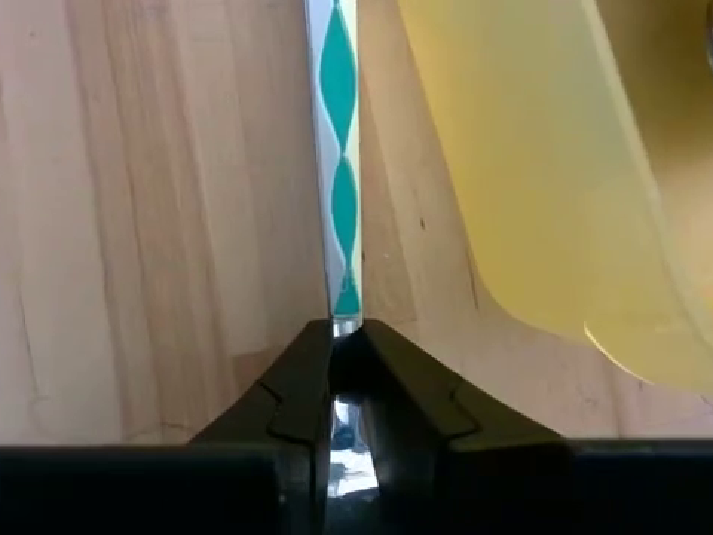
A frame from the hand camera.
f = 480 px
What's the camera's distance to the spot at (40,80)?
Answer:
10.6 centimetres
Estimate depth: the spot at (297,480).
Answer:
4.5 centimetres
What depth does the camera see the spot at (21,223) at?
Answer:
10.2 centimetres
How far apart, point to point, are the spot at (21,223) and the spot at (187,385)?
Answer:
5.3 centimetres
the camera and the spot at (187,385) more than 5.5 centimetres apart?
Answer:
yes
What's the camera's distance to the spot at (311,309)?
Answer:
10.7 centimetres
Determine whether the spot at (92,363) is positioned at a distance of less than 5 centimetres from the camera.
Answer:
no
